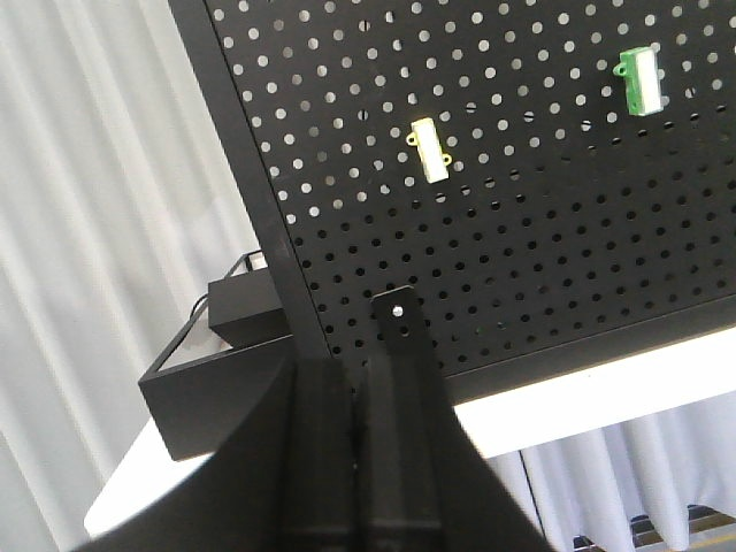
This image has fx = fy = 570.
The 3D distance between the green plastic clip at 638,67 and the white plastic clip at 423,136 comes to 12.5 centimeters.
